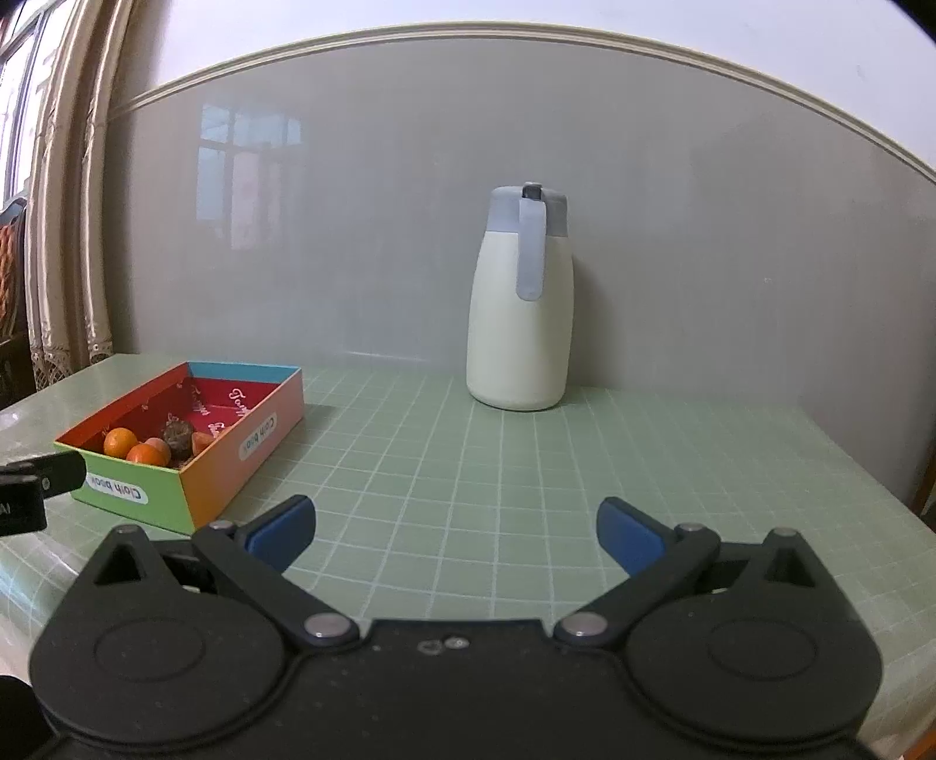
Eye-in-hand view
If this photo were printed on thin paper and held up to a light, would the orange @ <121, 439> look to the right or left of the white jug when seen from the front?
Left
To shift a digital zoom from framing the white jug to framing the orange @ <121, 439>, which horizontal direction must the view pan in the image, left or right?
Left
